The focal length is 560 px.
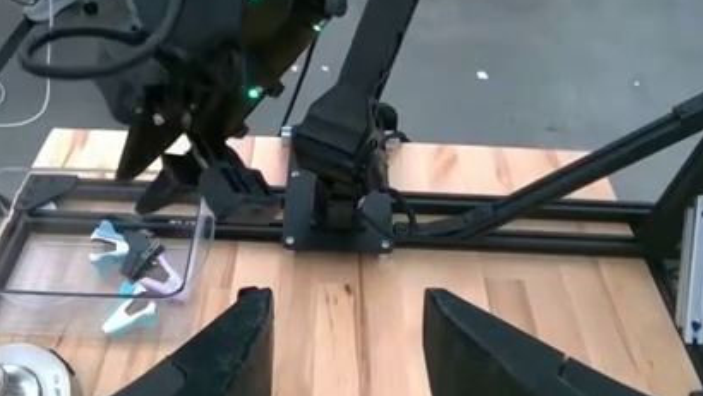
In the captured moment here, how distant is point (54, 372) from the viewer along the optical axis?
1.541 feet

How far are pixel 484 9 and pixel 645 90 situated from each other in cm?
84.6

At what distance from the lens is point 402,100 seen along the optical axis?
2.28 meters

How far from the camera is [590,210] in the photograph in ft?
2.28

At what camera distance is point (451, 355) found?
91 millimetres

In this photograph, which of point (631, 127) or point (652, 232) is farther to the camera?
point (631, 127)

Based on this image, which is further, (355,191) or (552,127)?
(552,127)

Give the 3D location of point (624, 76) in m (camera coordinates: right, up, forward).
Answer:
(1.171, 0.523, 2.522)

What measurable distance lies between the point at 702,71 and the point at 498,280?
2483 millimetres

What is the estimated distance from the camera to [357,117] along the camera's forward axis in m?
0.55

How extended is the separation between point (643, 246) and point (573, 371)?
66.8 centimetres

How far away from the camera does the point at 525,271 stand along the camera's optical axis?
0.65 metres

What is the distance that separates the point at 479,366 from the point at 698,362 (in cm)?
61.8

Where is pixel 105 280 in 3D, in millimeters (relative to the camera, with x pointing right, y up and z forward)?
(-270, -90, 582)

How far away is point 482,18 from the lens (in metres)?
2.79

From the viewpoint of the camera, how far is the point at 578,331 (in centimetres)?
59.6

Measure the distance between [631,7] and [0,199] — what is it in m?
3.15

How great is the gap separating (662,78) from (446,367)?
2.83m

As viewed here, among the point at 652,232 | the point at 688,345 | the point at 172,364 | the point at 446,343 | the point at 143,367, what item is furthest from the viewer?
the point at 652,232

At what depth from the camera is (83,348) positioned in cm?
52.5

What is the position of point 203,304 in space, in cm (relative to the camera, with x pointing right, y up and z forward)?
(-15.9, -11.3, 57.6)

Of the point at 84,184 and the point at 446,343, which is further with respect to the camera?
the point at 84,184

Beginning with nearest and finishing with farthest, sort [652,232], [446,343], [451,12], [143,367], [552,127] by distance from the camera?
[446,343], [143,367], [652,232], [552,127], [451,12]
